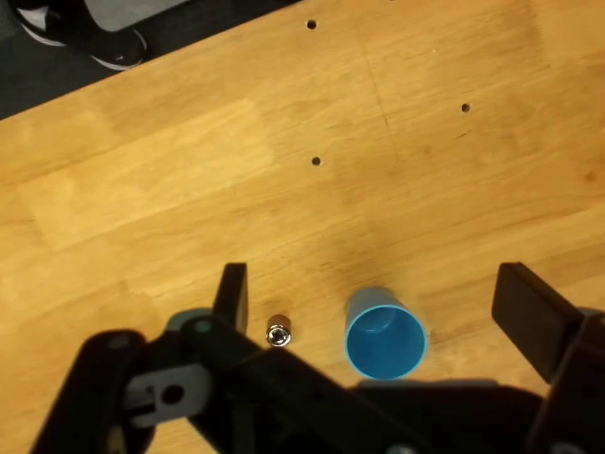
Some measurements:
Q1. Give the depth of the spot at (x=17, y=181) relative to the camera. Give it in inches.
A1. 19.3

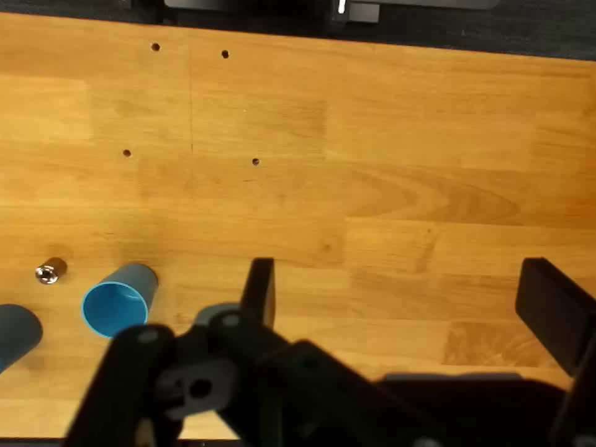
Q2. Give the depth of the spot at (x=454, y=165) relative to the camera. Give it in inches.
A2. 23.0

